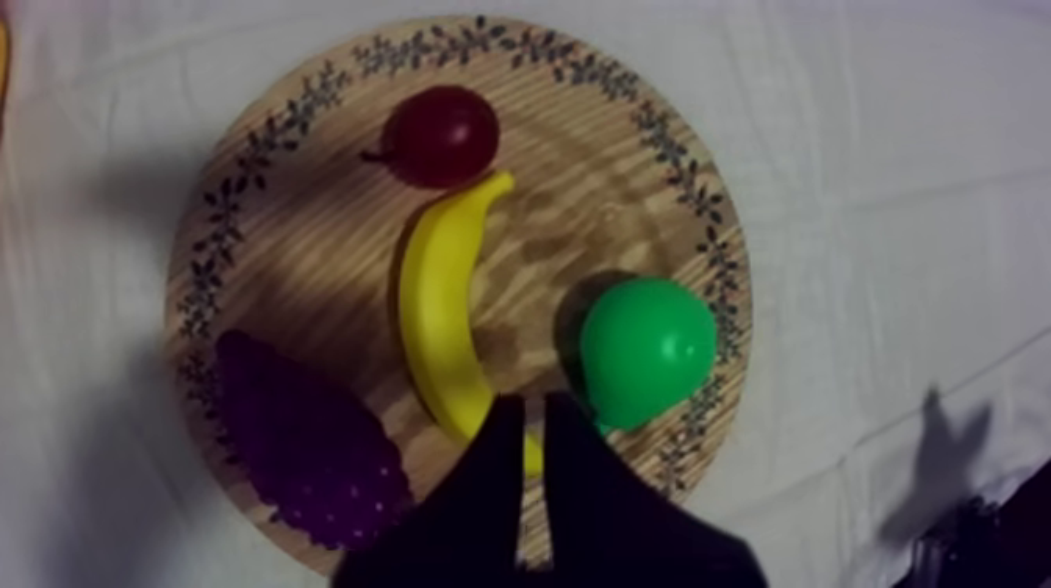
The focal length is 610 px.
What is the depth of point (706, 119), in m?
0.345
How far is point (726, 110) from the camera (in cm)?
34.9
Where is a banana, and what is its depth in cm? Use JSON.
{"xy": [443, 247], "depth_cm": 28.0}
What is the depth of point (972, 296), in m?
0.418
